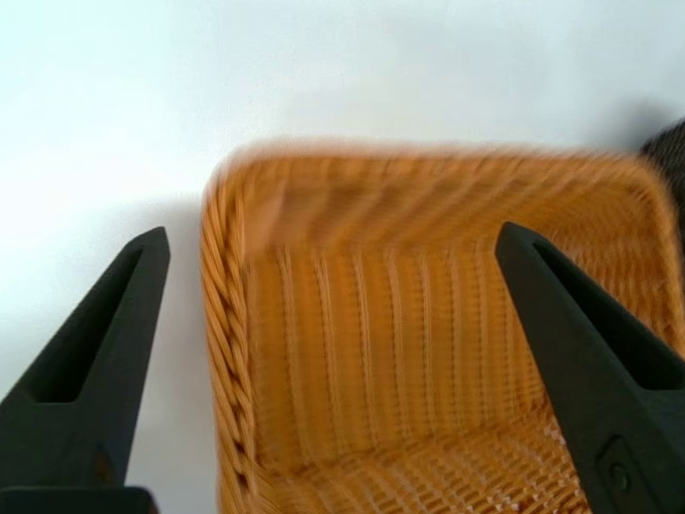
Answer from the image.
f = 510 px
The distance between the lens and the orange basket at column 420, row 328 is 31.2 centimetres.
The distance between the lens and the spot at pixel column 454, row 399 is 31.8 centimetres.
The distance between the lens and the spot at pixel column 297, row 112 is 30.2 centimetres.
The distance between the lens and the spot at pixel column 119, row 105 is 25.1 centimetres.
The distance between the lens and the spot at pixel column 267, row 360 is 26.8 centimetres.
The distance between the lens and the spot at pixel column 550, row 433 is 31.7 centimetres.
